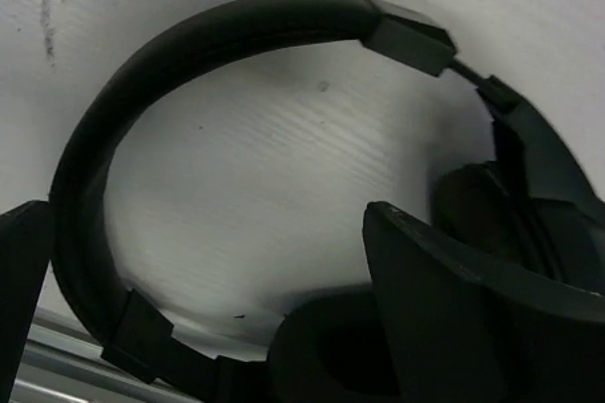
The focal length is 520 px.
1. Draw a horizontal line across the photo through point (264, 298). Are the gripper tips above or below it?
above
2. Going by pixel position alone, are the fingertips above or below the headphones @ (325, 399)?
above
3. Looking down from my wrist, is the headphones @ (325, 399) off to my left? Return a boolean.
false
